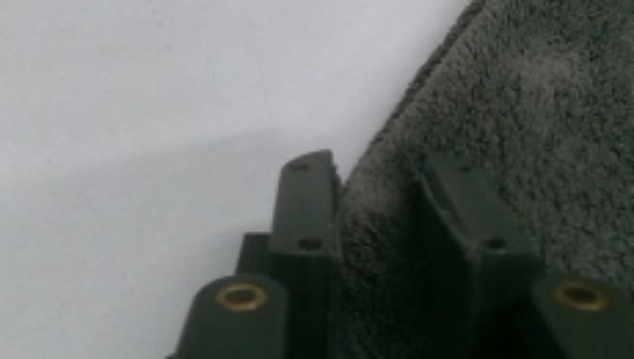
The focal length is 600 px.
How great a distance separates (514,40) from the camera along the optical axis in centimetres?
12.3

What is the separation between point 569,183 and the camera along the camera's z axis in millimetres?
115

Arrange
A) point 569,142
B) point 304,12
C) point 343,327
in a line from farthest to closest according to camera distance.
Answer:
point 304,12 → point 569,142 → point 343,327

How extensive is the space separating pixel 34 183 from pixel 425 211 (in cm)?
7.6

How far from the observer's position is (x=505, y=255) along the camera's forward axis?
74 millimetres

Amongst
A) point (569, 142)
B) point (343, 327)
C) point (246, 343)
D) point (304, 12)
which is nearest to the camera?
point (246, 343)

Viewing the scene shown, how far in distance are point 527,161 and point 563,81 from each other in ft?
0.07

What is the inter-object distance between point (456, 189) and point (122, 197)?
66 mm

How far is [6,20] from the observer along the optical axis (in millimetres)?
127

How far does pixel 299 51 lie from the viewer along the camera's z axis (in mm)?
138

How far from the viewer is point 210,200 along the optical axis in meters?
0.12

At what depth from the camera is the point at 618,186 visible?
117 millimetres

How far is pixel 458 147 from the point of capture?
0.11 meters

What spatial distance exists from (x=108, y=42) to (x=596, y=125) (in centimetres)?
10.4

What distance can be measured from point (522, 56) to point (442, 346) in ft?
0.21

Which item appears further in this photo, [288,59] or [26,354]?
[288,59]

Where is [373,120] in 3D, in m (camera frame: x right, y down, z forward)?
(0.013, -0.013, 0.136)

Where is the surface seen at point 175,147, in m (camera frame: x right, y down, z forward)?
(-0.030, -0.007, 0.125)

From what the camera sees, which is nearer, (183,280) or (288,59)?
(183,280)

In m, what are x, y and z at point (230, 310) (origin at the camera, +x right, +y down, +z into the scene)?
(-0.010, 0.015, 0.067)

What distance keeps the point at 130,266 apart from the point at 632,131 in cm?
10.5

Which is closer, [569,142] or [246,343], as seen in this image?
[246,343]

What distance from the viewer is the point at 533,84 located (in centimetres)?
12.1
